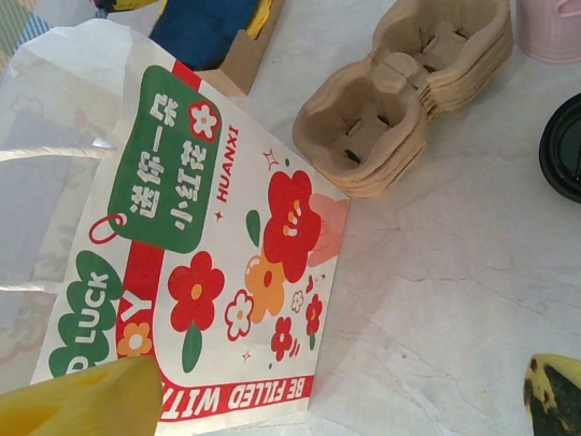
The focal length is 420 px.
To centre the bag at [179, 228], which direction would be counterproductive to pan, right or left?
Right
Which side of the frame should the arm head for if it wants to avoid the bag at [179, 228]: left or right?
Right
